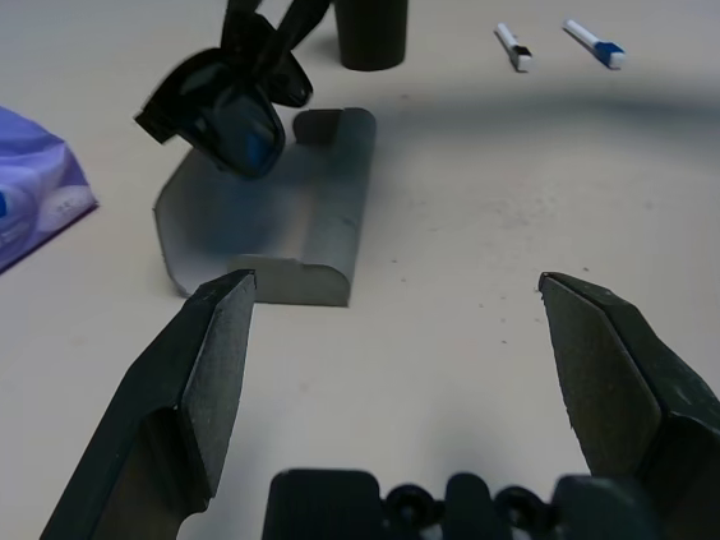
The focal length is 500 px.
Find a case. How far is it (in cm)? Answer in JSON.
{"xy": [267, 227], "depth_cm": 27.0}
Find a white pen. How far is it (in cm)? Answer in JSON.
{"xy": [512, 45], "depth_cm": 44.1}
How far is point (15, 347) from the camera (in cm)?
22.0
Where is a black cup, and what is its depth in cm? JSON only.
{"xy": [368, 17], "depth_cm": 40.6}
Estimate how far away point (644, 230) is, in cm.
25.0
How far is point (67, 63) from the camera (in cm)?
51.3
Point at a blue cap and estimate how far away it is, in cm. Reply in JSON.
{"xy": [610, 55], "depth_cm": 40.4}
